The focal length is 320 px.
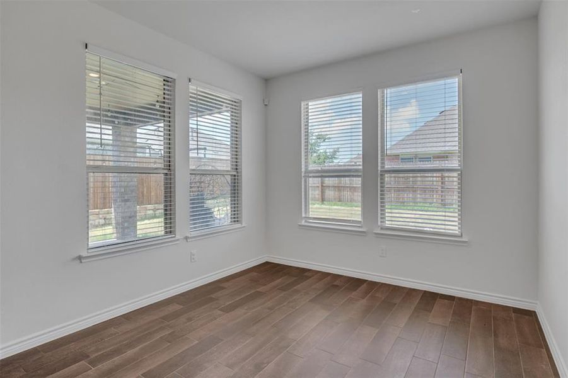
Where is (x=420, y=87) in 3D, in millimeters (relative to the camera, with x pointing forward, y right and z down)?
(3504, 1518, -1130)

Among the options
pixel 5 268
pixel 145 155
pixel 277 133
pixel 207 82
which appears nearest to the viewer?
pixel 5 268

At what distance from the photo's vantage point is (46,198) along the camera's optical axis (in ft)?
7.89

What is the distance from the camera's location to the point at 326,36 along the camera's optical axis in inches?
129

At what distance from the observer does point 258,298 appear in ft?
10.8

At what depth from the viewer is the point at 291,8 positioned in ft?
9.01

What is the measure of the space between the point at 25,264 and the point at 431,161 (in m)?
3.76

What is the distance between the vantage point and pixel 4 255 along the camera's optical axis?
2.19 metres

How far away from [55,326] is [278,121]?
341 cm

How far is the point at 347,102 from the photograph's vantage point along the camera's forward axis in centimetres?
402

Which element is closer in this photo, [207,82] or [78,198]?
[78,198]

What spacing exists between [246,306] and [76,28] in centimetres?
283

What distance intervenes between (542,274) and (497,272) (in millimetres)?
414

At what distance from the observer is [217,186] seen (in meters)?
3.95

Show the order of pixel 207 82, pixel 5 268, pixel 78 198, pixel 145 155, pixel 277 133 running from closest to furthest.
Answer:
pixel 5 268, pixel 78 198, pixel 145 155, pixel 207 82, pixel 277 133

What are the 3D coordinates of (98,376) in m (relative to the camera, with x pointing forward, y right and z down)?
(1.97, -1.16, 1.17)

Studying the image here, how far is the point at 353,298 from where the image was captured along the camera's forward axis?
10.7ft

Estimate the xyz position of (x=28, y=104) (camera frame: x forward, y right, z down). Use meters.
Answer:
(2.30, -1.87, -0.62)

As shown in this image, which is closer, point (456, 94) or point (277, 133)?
point (456, 94)

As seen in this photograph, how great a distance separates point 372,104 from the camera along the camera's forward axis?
3.79m

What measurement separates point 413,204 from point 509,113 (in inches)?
49.4

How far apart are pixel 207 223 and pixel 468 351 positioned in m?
2.83

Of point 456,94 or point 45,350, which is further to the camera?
point 456,94
